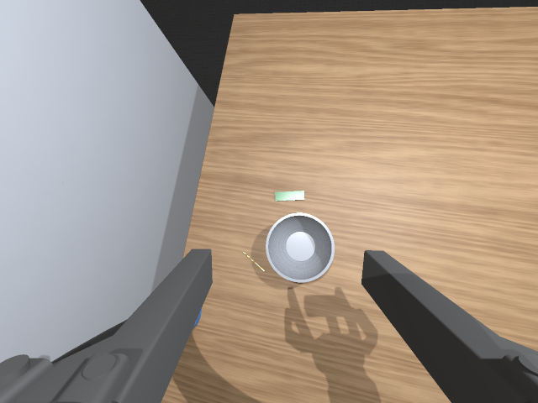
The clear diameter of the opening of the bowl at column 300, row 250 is 112 mm.
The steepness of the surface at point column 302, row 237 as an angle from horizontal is 1°.
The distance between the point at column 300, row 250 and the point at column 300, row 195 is 115 mm.
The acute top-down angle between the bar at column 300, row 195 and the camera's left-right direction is 1°.
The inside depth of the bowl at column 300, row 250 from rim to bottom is 60 mm.
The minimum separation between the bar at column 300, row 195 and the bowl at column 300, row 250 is 53 mm.
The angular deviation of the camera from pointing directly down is 14°.
